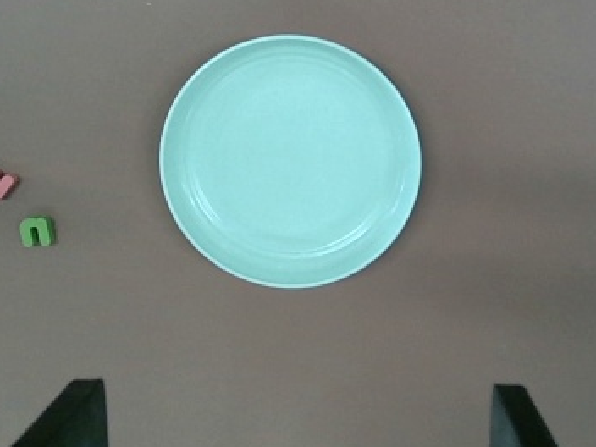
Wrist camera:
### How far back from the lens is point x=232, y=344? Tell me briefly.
Point x=232, y=344 sits 58.0 cm from the camera.

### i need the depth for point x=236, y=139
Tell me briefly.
Looking through the camera, point x=236, y=139 is about 51.7 cm away.

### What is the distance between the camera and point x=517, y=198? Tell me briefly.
Point x=517, y=198 has a depth from the camera of 52.0 cm.

